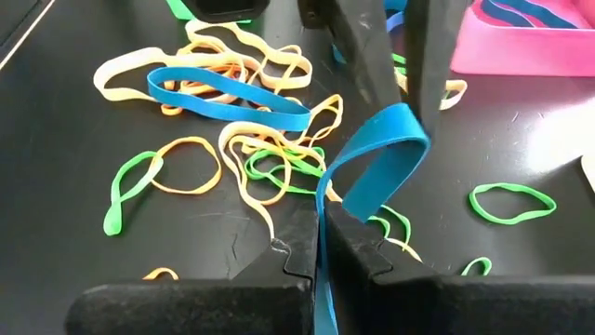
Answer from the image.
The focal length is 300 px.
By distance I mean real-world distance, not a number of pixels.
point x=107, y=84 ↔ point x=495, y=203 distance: 0.389m.
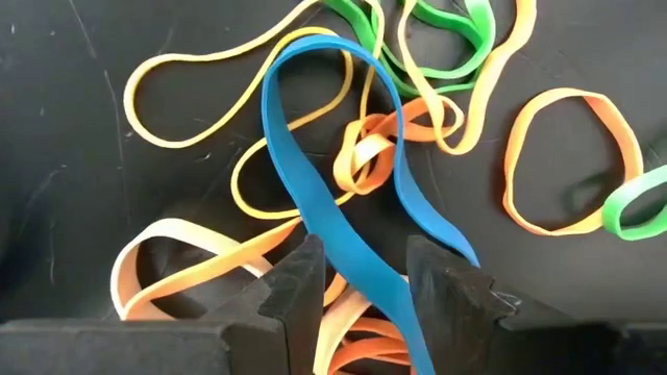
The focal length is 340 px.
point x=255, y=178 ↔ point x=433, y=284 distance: 0.066m.
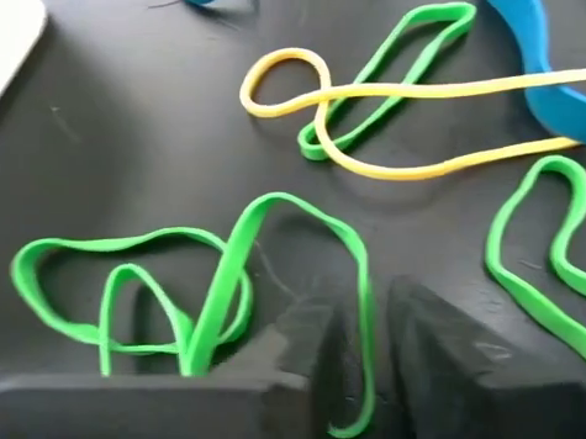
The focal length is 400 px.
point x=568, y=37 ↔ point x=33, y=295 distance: 0.177m.
